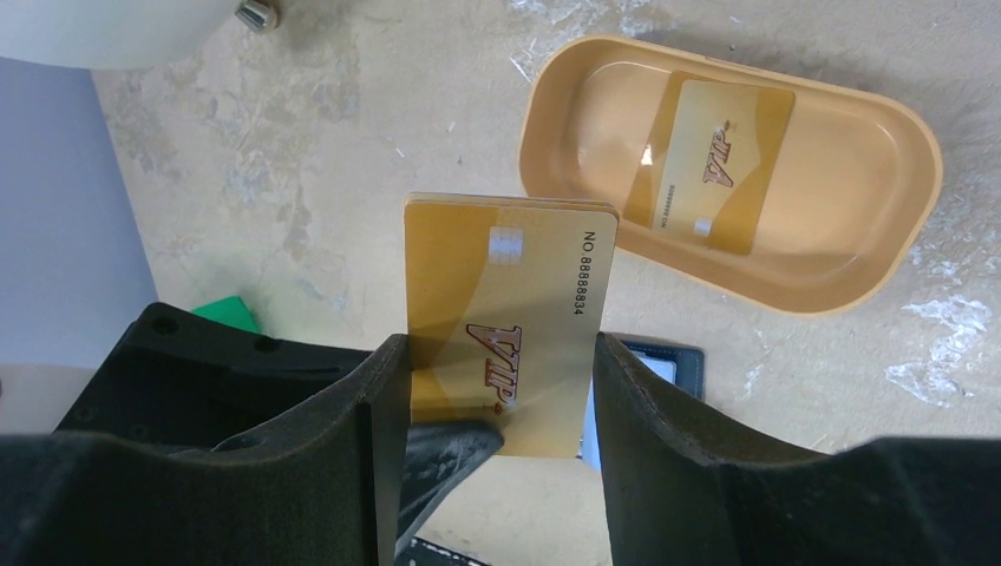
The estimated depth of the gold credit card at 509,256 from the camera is 134mm.
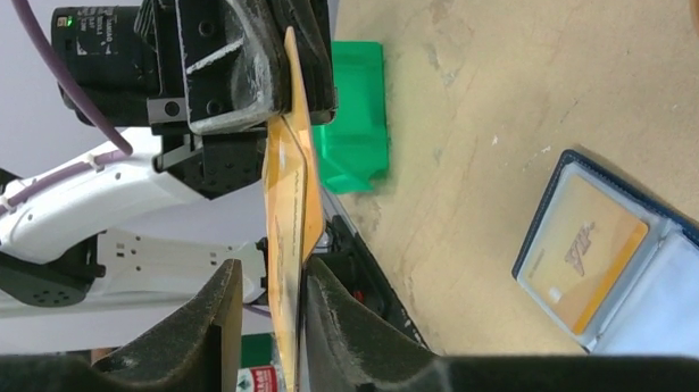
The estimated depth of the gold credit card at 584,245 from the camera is 286mm.
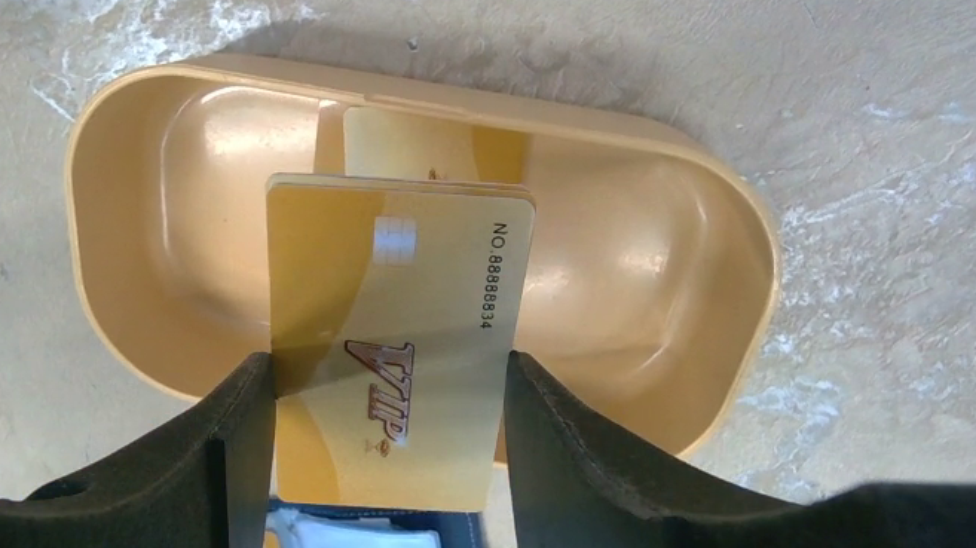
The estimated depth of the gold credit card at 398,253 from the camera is 133mm.
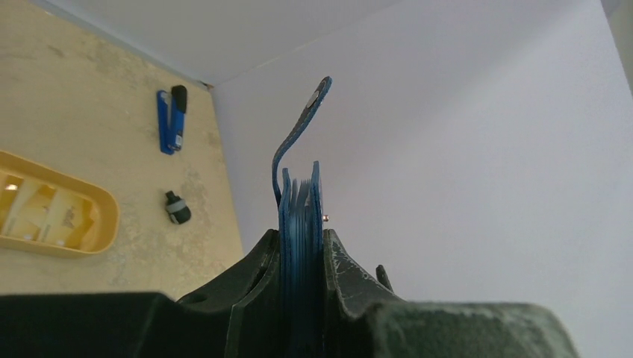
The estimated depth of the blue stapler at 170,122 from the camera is 670mm.
